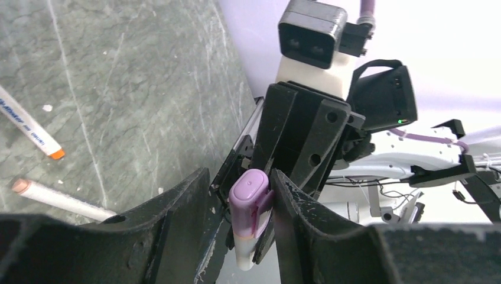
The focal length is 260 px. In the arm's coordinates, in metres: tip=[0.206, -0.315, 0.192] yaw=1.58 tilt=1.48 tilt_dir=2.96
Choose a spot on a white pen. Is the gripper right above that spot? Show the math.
White pen: at (18, 115)
Going straight down, the gripper lands at: (60, 203)
Gap right in the image ≈ -0.054 m
Gap up in the image ≈ 0.058 m
Image right, in the arm's axes = (cos(yaw), sin(yaw)) = (cos(1.58), sin(1.58)) = (-0.009, 1.000)
Image up, in the arm's axes = (-sin(yaw), cos(yaw)) = (-1.000, -0.009)
Move = gap right × image right + gap up × image up = -0.054 × (-0.009, 1.000) + 0.058 × (-1.000, -0.009) = (-0.058, -0.055) m
Target = tip + move = (0.206, -0.315) + (-0.058, -0.055) = (0.148, -0.370) m
Distance to move = √((-0.058)² + (-0.055)²) = 0.080 m
Lined up (within 0.02 m)? 0.080 ≥ 0.02, so no
